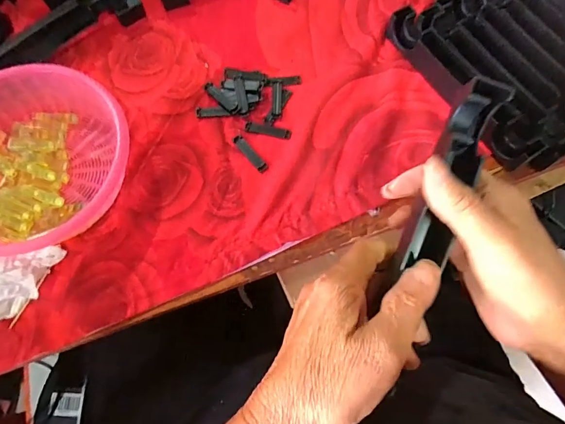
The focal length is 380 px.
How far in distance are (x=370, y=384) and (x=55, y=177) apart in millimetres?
321

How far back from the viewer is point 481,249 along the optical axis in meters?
0.21

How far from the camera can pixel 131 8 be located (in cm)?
41.1

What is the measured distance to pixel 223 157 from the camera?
372 millimetres

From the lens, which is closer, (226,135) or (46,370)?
(226,135)

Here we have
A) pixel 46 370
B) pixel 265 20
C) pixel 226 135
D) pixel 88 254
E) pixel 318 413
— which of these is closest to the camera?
pixel 318 413

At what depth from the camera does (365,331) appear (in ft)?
0.65

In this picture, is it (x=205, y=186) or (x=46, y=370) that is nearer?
(x=205, y=186)

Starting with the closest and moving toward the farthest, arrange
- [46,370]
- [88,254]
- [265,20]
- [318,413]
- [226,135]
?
[318,413]
[88,254]
[226,135]
[265,20]
[46,370]

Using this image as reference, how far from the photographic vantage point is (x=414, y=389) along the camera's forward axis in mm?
255

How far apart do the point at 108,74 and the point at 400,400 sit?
40.1 centimetres

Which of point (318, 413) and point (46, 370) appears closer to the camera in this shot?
point (318, 413)

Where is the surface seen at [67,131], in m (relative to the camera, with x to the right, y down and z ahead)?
(-0.210, -0.079, 0.374)

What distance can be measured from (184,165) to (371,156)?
18.0cm

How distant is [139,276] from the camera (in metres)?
0.33

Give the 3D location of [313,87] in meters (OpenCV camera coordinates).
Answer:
(0.031, -0.128, 0.393)

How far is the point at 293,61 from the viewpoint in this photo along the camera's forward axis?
15.92 inches

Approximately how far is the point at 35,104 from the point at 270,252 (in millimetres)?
267

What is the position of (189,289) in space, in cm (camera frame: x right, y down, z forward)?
(-8.0, 6.6, 32.8)

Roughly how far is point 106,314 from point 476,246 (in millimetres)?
285

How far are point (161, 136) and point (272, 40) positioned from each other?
0.16m

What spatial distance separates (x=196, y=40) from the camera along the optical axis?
41.2 cm

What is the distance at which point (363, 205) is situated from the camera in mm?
355
